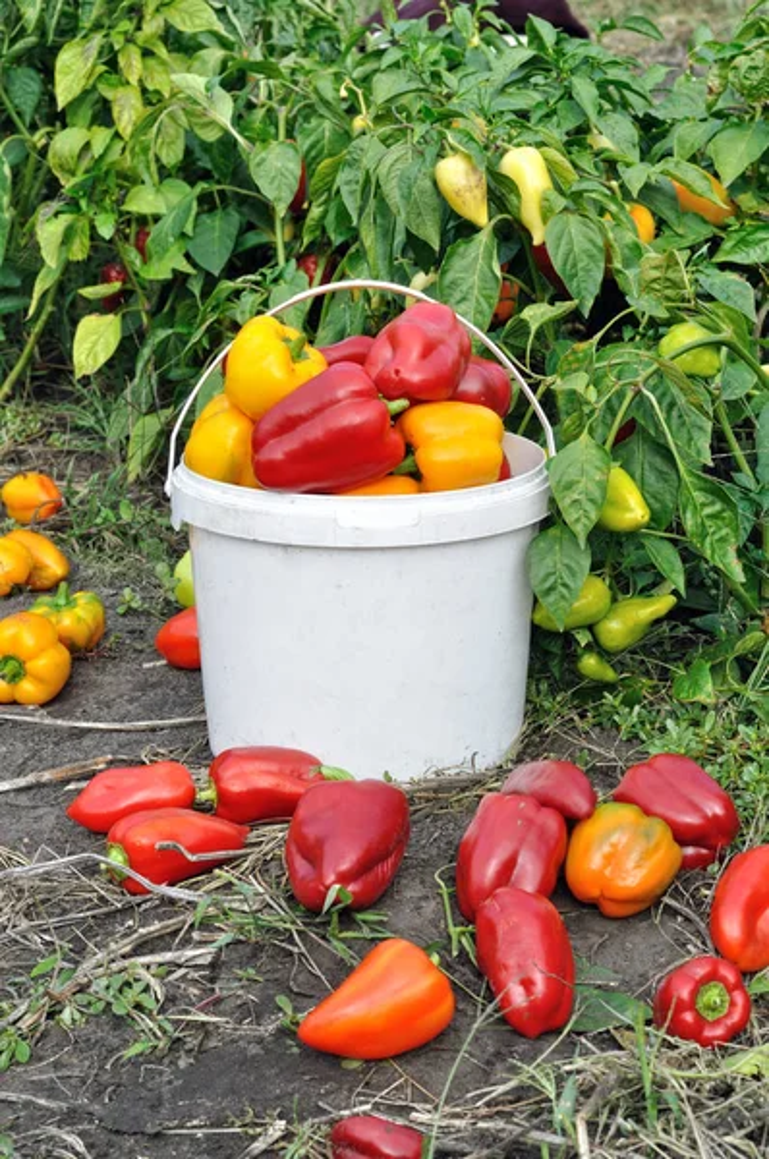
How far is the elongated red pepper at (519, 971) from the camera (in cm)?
181.3
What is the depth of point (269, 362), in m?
2.35
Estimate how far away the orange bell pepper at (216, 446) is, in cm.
239.8
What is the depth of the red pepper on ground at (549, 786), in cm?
210.0
